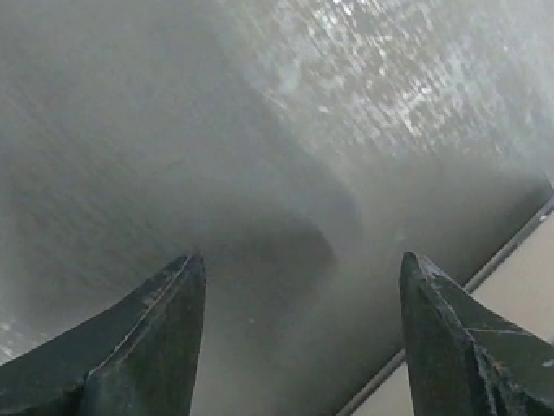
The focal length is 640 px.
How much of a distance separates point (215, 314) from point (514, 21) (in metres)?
0.109

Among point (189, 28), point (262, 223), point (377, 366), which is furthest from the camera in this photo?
point (377, 366)

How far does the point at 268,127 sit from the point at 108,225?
4.3 cm

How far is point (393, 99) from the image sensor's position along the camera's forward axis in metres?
0.159

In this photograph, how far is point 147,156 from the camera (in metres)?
0.141

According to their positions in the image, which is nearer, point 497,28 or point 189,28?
point 189,28

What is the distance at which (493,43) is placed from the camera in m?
0.164

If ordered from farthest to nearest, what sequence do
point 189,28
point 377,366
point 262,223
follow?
1. point 377,366
2. point 262,223
3. point 189,28

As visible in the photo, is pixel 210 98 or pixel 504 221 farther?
pixel 504 221

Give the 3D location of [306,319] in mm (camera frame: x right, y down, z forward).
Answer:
(8, 30, 170)

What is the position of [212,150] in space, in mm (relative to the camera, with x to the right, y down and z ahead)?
(-15, -13, 146)

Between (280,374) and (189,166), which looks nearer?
(189,166)

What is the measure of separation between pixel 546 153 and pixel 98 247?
0.419 feet

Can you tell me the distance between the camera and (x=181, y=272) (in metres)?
0.132

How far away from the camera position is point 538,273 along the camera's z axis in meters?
0.163

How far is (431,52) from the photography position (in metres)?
0.159

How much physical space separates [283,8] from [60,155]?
0.058 m

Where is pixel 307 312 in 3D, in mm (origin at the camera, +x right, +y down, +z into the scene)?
(8, 28, 169)

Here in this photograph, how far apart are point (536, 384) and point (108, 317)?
66mm

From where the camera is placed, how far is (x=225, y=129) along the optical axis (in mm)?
145

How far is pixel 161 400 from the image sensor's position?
0.356 feet

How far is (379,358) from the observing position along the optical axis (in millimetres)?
183

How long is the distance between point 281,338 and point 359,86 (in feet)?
0.225
